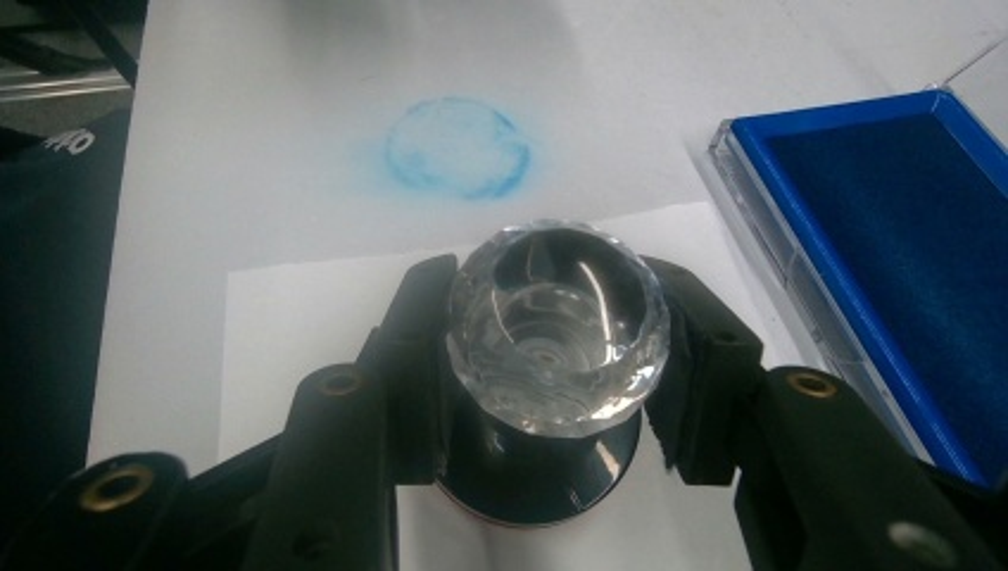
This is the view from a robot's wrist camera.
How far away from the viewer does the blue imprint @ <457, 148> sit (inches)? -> 6.9 in
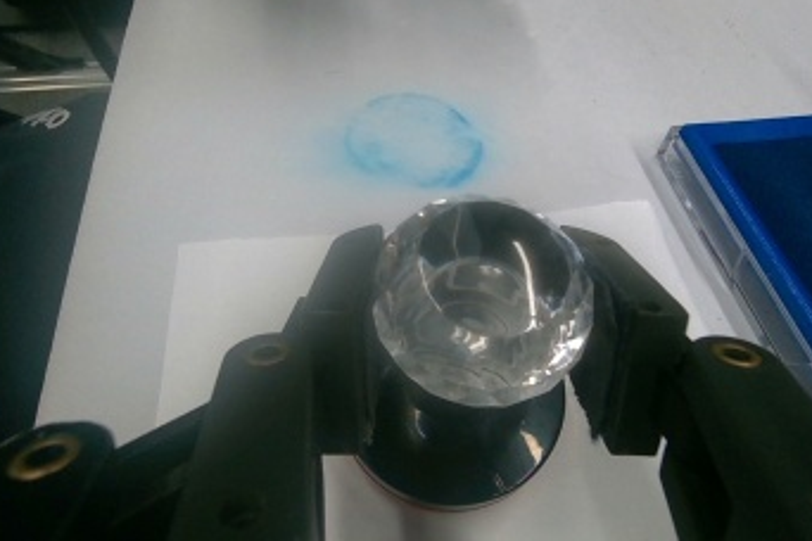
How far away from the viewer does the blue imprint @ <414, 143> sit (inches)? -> 7.1 in
